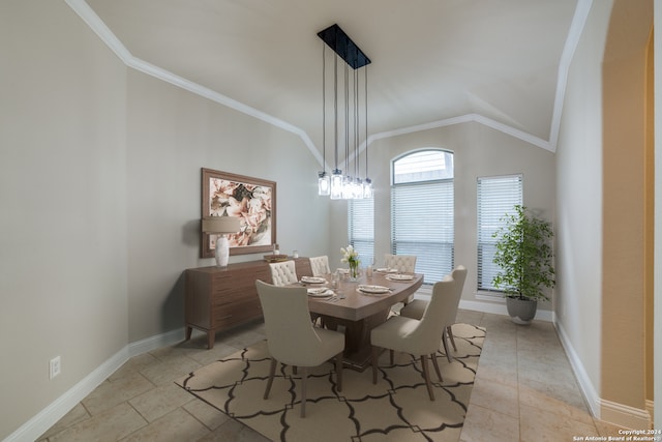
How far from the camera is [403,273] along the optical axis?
3.73 metres

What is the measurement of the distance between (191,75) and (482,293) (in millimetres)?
5147

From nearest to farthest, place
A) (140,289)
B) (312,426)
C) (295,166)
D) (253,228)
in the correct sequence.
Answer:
1. (312,426)
2. (140,289)
3. (253,228)
4. (295,166)

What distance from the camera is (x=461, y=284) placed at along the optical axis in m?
2.68

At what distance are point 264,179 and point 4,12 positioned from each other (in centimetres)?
310

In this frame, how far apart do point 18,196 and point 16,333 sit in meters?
0.86

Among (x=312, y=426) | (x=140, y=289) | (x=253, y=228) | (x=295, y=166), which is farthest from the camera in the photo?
(x=295, y=166)

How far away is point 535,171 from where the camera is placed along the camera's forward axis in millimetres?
4207

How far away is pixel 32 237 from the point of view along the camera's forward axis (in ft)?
6.28

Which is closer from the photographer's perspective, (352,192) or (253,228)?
(352,192)

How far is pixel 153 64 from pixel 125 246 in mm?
2017

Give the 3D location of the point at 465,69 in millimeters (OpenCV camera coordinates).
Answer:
(1532, -1714, 3244)

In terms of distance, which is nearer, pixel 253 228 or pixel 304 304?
pixel 304 304

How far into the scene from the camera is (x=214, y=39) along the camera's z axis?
2.77 meters

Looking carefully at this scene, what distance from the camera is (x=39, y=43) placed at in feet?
6.47

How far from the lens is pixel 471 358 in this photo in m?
2.98

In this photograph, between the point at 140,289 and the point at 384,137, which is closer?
the point at 140,289

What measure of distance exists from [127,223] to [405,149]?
443cm

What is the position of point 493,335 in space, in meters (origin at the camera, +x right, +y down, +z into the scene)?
(2.04, 1.44, 3.59)

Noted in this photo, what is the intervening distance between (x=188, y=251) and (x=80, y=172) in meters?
1.47

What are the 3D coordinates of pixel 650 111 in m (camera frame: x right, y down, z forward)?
(2.12, -0.73, 1.90)

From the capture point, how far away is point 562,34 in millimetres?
2549

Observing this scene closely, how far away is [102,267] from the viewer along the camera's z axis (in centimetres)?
261
